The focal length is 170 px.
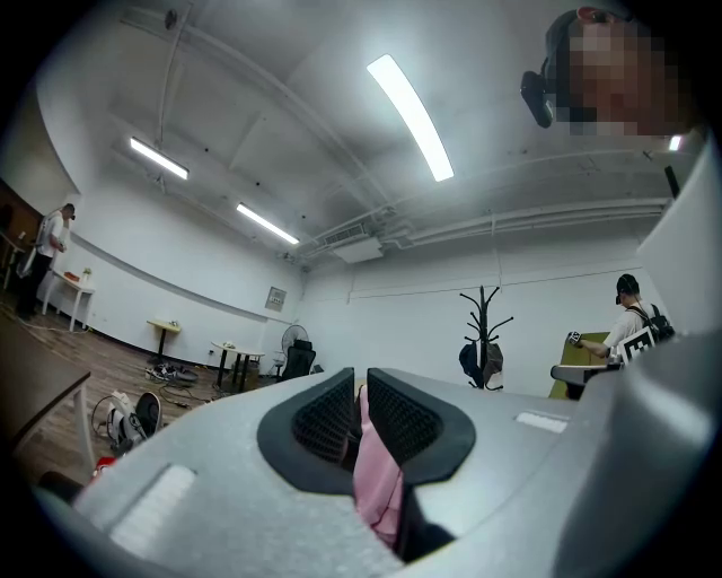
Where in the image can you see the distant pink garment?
[377, 484]

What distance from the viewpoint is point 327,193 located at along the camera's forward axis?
276.1 centimetres

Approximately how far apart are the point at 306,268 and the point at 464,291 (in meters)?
4.229

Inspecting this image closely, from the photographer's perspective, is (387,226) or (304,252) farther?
(304,252)

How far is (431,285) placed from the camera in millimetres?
2599

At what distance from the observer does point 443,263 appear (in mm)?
2594

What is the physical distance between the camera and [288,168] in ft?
7.602

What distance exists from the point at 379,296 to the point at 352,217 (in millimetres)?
1661

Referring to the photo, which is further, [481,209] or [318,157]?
[481,209]

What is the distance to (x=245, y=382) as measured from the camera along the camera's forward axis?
289.3cm

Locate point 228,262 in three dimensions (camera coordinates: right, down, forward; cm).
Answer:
(-305.3, -55.5, 334.9)

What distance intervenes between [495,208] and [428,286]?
5.708 feet

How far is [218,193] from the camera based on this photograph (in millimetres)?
2617

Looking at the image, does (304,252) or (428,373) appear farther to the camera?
(304,252)

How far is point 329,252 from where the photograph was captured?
4166 mm

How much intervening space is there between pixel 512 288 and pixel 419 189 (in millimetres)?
2030

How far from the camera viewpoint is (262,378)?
344.0 cm

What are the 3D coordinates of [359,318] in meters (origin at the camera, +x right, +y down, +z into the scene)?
(-0.021, 0.629, 3.248)
